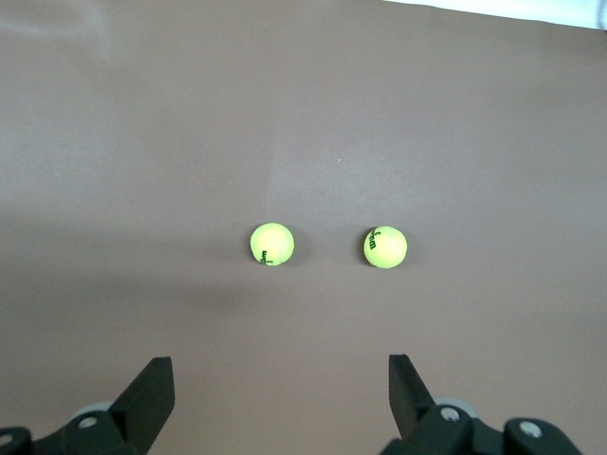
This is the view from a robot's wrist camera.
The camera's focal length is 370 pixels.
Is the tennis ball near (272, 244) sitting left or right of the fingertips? Left, no doubt.
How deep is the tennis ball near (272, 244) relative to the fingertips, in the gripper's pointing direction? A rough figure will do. 39 cm.
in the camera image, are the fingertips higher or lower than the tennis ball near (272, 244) The fingertips are lower in the camera image.
